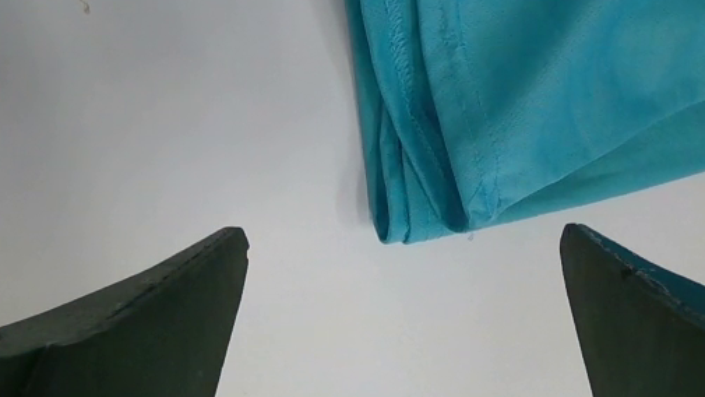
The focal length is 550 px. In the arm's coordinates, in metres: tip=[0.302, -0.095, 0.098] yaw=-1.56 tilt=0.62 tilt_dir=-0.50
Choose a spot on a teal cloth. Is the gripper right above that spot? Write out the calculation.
Teal cloth: at (594, 16)
Where the gripper would land: (331, 145)
Offset right in the image: about 0.110 m
Offset up in the image: about 0.052 m
Image right, in the arm's axes = (cos(yaw), sin(yaw)) = (cos(-1.56), sin(-1.56)) = (0.011, -1.000)
Image up, in the arm's axes = (-sin(yaw), cos(yaw)) = (1.000, 0.011)
Move = offset right * image right + offset up * image up = 0.110 * (0.011, -1.000) + 0.052 * (1.000, 0.011) = (0.053, -0.109) m
Goal = tip + move = (0.302, -0.095) + (0.053, -0.109) = (0.355, -0.204) m
Length of the move = sqrt(0.053^2 + (-0.109)^2) = 0.121 m
Lined up (within 0.02 m)? 0.121 >= 0.02, so no
